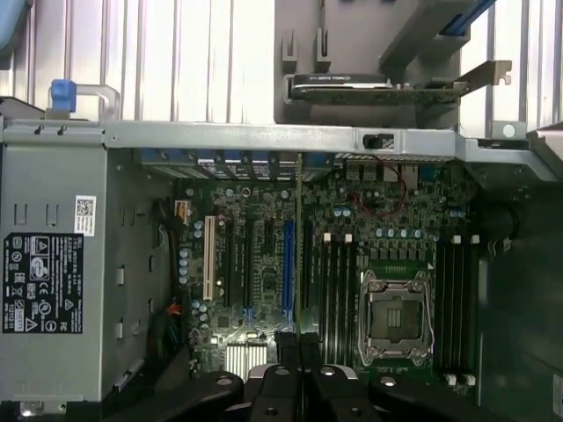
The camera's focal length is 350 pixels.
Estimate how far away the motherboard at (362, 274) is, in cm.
37.1
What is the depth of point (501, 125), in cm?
23.9
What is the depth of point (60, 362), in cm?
21.9
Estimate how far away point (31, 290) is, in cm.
21.8
